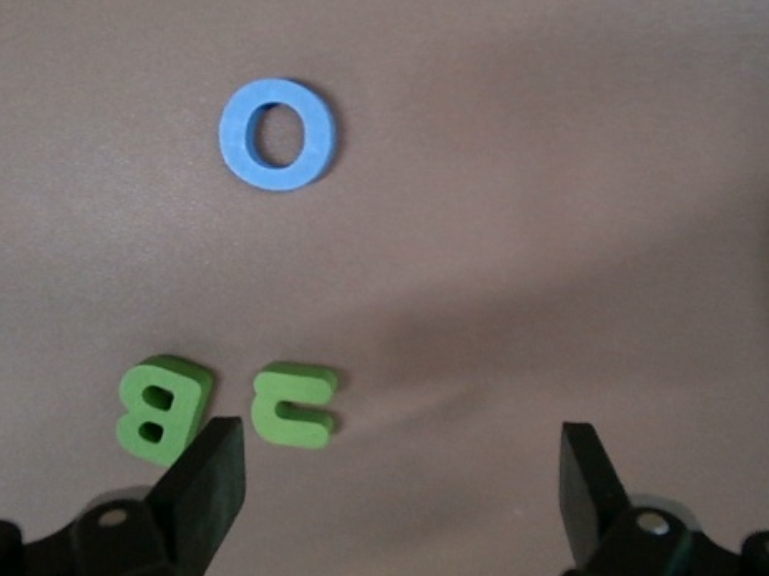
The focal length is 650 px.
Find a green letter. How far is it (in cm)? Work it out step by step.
Position in the image: (165, 389)
Opposite edges: (142, 456), (175, 357)
Size in the image = sqrt((175 - 142)**2 + (456 - 357)**2) = 104 px
Actual size ~ 3.3 cm
Depth = focal length * actual size / size in the image = 650 * 3.3 / 104 = 20.6 cm
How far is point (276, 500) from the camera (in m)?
0.210
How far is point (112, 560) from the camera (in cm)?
10.1
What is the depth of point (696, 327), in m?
0.196
